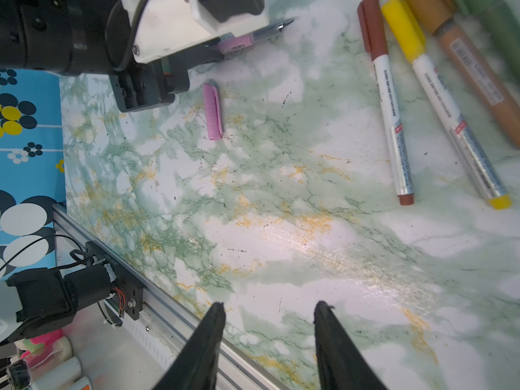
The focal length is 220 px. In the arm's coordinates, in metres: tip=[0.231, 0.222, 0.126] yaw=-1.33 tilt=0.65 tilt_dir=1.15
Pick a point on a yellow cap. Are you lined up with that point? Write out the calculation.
Yellow cap: pixel (405, 29)
Where the gripper would land if it went straight down: (331, 239)
Error right in the image ≈ 0.049 m
Error up in the image ≈ 0.144 m
Image right, in the arm's axes = (cos(yaw), sin(yaw)) = (cos(-1.33), sin(-1.33)) = (0.238, -0.971)
Image up, in the arm's axes = (-sin(yaw), cos(yaw)) = (0.971, 0.238)
Move = error right × image right + error up × image up = 0.049 × (0.238, -0.971) + 0.144 × (0.971, 0.238) = (0.151, -0.013) m
New position = tip + move = (0.231, 0.222) + (0.151, -0.013) = (0.382, 0.209) m
Length of the move = √(0.151² + (-0.013)²) = 0.152 m
Lined up (within 0.02 m)? 0.152 ≥ 0.02, so no
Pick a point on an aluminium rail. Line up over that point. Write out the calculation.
Aluminium rail: pixel (154, 304)
Where the gripper would land if it went straight down: (331, 239)
Error right in the image ≈ -0.290 m
Error up in the image ≈ -0.150 m
Image right, in the arm's axes = (cos(yaw), sin(yaw)) = (cos(-1.33), sin(-1.33)) = (0.238, -0.971)
Image up, in the arm's axes = (-sin(yaw), cos(yaw)) = (0.971, 0.238)
Move = error right × image right + error up × image up = -0.290 × (0.238, -0.971) + (-0.150) × (0.971, 0.238) = (-0.215, 0.246) m
New position = tip + move = (0.231, 0.222) + (-0.215, 0.246) = (0.016, 0.468) m
Length of the move = √((-0.215)² + 0.246²) = 0.327 m
Lined up to begin with (within 0.02 m)? 0.327 ≥ 0.02, so no
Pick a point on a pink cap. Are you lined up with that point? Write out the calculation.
Pink cap: pixel (213, 111)
Where the gripper would land if it went straight down: (331, 239)
Error right in the image ≈ -0.127 m
Error up in the image ≈ 0.118 m
Image right, in the arm's axes = (cos(yaw), sin(yaw)) = (cos(-1.33), sin(-1.33)) = (0.238, -0.971)
Image up, in the arm's axes = (-sin(yaw), cos(yaw)) = (0.971, 0.238)
Move = error right × image right + error up × image up = -0.127 × (0.238, -0.971) + 0.118 × (0.971, 0.238) = (0.084, 0.151) m
New position = tip + move = (0.231, 0.222) + (0.084, 0.151) = (0.315, 0.373) m
Length of the move = √(0.084² + 0.151²) = 0.173 m
Lined up (within 0.02 m)? 0.173 ≥ 0.02, so no
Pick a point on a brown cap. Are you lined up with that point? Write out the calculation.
Brown cap: pixel (374, 31)
Where the gripper would land if it went straight down: (331, 239)
Error right in the image ≈ 0.031 m
Error up in the image ≈ 0.147 m
Image right, in the arm's axes = (cos(yaw), sin(yaw)) = (cos(-1.33), sin(-1.33)) = (0.238, -0.971)
Image up, in the arm's axes = (-sin(yaw), cos(yaw)) = (0.971, 0.238)
Move = error right × image right + error up × image up = 0.031 × (0.238, -0.971) + 0.147 × (0.971, 0.238) = (0.150, 0.005) m
New position = tip + move = (0.231, 0.222) + (0.150, 0.005) = (0.381, 0.227) m
Length of the move = √(0.150² + 0.005²) = 0.150 m
Lined up (within 0.02 m)? 0.150 ≥ 0.02, so no
